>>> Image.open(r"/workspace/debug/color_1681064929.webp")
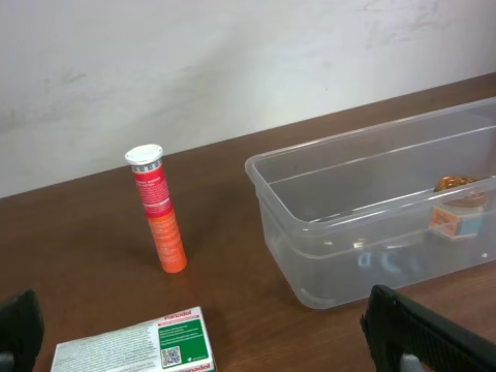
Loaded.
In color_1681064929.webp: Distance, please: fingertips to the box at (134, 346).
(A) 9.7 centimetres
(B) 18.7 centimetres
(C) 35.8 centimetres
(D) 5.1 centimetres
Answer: (B)
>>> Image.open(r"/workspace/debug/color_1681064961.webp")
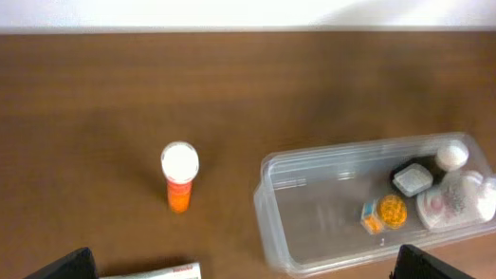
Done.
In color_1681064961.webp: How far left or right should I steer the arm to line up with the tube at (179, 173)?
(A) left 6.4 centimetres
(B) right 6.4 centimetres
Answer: (A)
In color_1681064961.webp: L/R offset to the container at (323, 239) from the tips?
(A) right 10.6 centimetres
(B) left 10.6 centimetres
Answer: (A)
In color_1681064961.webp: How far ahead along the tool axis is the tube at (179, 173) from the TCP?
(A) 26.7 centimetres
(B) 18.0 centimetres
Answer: (B)
